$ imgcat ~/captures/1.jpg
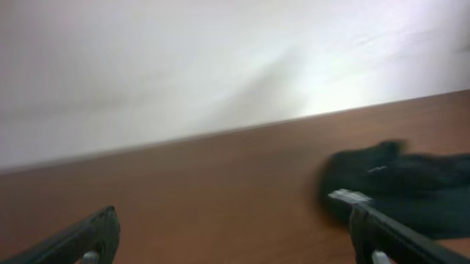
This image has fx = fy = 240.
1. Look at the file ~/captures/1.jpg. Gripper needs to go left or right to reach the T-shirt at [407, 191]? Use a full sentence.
Relative to the end effector, the T-shirt at [407, 191] falls on the right.
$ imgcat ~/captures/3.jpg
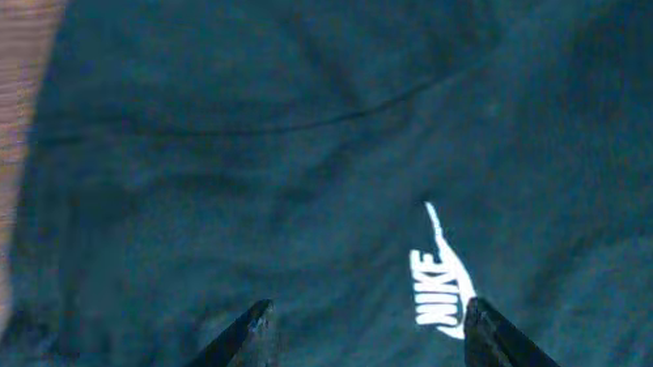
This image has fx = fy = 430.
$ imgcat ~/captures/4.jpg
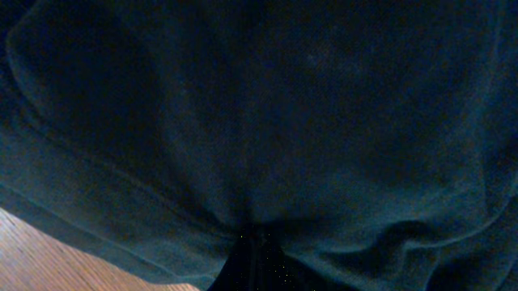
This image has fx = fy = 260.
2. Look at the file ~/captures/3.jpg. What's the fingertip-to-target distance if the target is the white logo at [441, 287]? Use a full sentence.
The straight-line distance between the gripper tips and the white logo at [441, 287] is 2.4 inches.
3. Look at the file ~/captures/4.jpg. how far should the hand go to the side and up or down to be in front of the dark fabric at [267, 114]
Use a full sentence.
You point straight at the dark fabric at [267, 114] after moving 0.1 inches to the right and 1.7 inches up.
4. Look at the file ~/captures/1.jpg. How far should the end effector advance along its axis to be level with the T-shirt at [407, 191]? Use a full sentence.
The axial distance from the jaws to the T-shirt at [407, 191] is 9.1 inches.
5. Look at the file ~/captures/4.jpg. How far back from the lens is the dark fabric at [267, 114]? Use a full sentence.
The estimated depth of the dark fabric at [267, 114] from the camera is 3.5 inches.
